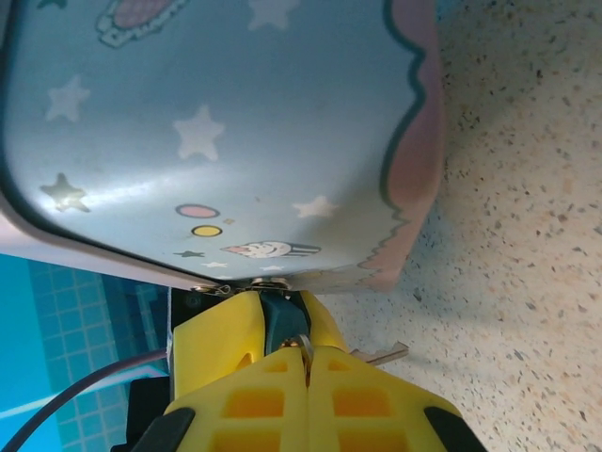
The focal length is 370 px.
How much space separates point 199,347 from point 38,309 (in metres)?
0.69

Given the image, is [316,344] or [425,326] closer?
[316,344]

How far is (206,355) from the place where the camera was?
0.10 meters

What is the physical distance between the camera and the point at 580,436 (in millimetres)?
140

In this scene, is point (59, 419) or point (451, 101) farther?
point (59, 419)

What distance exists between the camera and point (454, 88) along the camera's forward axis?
0.16 meters

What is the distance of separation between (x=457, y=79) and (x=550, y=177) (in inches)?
2.35

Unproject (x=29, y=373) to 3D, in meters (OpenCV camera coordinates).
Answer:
(-0.462, 0.243, 0.617)

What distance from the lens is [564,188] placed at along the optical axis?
125mm

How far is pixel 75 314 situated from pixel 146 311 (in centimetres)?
11.8

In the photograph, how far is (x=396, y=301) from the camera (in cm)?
25.4

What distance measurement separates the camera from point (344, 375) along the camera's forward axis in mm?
75

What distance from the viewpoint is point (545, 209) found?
13.4 cm

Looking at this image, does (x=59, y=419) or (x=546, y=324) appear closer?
(x=546, y=324)

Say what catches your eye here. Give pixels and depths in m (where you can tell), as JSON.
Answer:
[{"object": "small dark padlock", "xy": [279, 318], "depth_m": 0.103}, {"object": "tin", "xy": [235, 121]}]

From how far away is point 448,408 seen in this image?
63 millimetres

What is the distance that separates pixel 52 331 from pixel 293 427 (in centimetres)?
73.7

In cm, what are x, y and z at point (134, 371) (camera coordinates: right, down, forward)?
(-30.2, 25.5, 65.9)
